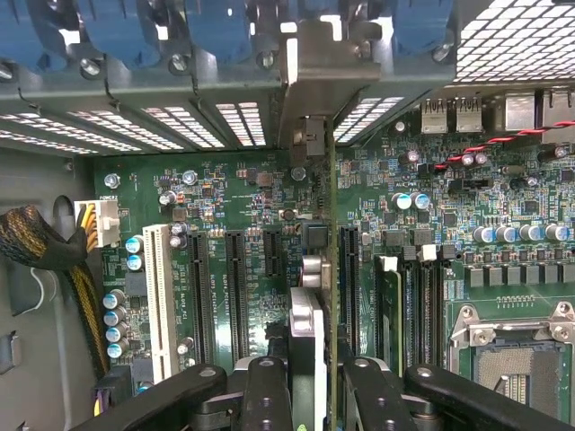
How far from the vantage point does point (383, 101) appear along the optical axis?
10.0 cm

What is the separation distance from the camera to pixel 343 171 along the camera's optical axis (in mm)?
193

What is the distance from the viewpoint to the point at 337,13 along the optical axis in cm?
7.6

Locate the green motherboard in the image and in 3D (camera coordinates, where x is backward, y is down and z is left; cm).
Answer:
[269,207], at (-19.3, -0.7, 0.9)

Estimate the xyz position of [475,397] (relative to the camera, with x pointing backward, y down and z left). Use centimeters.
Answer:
(-8.5, 4.3, -4.6)

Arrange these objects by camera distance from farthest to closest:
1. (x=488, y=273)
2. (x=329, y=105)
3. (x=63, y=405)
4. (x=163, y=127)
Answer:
1. (x=488, y=273)
2. (x=63, y=405)
3. (x=163, y=127)
4. (x=329, y=105)

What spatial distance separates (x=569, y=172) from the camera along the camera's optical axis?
0.636 feet

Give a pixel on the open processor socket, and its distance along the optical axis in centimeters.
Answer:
[512, 363], 19.9 centimeters

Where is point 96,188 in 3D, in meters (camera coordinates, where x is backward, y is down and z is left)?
(-0.191, -0.017, 0.103)

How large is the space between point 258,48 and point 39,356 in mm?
159

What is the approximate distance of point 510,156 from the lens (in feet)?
0.636

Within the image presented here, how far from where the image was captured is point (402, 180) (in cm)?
19.3

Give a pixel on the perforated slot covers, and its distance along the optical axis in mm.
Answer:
(180, 125), 121 mm

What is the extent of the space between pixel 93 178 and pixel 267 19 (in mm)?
155

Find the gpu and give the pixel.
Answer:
(329,268)

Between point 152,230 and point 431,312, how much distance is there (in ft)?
0.511

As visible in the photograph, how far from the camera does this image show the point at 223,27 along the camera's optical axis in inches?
2.75

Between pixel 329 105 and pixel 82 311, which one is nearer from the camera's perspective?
pixel 329 105

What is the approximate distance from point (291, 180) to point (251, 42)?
0.390ft

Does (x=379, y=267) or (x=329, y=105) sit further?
(x=379, y=267)

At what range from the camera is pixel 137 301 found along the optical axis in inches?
7.61
